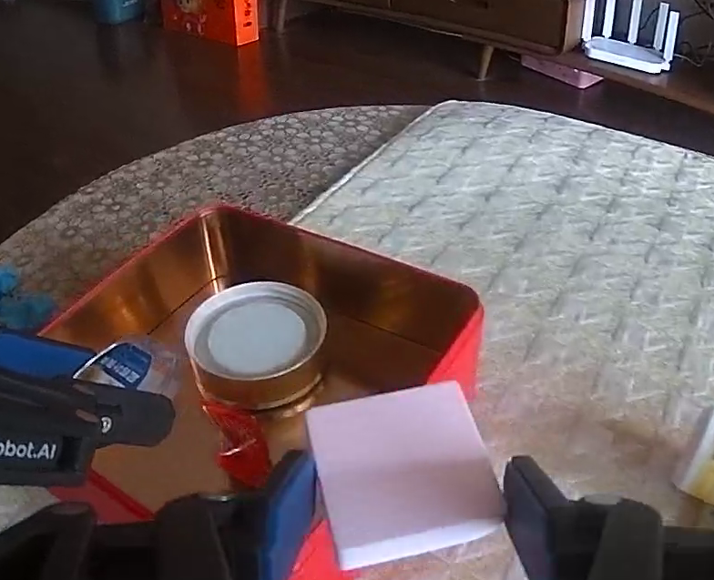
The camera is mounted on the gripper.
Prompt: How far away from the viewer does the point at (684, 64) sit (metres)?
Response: Roughly 1.640 metres

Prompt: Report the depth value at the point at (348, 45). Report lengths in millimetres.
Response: Roughly 2177 millimetres

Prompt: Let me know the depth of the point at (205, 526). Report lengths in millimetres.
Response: Roughly 85 millimetres

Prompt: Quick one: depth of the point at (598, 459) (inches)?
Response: Roughly 12.5 inches

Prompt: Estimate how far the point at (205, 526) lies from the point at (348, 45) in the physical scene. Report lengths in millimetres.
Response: Roughly 2257 millimetres

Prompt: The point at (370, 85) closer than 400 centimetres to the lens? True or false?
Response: True

